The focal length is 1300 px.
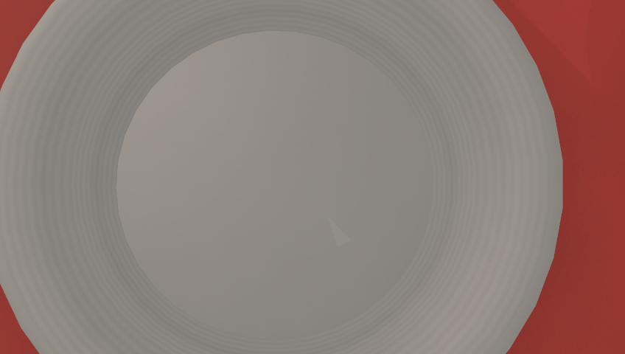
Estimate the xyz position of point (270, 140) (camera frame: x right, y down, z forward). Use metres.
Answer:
(-0.012, -0.010, 0.372)

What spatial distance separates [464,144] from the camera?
367 millimetres

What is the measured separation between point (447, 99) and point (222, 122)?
0.211 ft

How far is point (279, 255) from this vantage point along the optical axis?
1.195 ft

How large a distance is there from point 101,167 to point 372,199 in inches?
3.04

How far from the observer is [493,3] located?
0.37 meters

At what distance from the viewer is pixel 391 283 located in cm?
36.3

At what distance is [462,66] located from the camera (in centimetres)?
36.9

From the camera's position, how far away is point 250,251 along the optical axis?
0.36m

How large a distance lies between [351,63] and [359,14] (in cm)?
1.4

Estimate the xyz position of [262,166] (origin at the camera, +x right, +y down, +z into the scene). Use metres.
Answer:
(-0.014, -0.003, 0.370)

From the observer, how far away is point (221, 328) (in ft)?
1.18

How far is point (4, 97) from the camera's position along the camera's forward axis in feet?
1.19

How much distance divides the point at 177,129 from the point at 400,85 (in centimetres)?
6.5

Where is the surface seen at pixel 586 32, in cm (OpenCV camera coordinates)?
(8.1, -4.3, 38.4)

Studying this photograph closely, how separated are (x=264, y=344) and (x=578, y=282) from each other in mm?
90

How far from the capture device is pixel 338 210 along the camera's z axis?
367mm

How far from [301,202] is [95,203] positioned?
58mm
